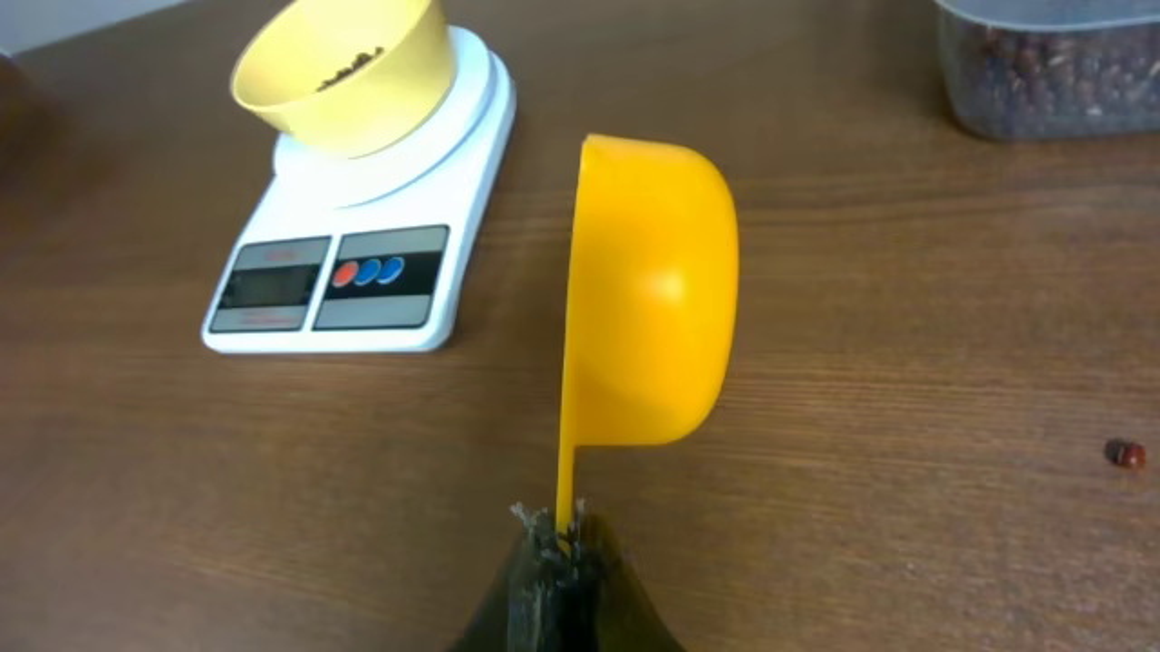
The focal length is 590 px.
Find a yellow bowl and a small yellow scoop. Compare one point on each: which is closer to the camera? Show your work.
Yellow bowl: pixel (348, 118), depth ~ 28.3 cm
Small yellow scoop: pixel (655, 227), depth ~ 9.8 cm
Compare the depths: 9.8 < 28.3
Answer: small yellow scoop
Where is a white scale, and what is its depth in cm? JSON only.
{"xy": [339, 283], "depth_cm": 29.6}
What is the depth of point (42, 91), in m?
0.69
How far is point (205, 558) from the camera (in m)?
0.26
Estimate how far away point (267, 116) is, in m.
0.28
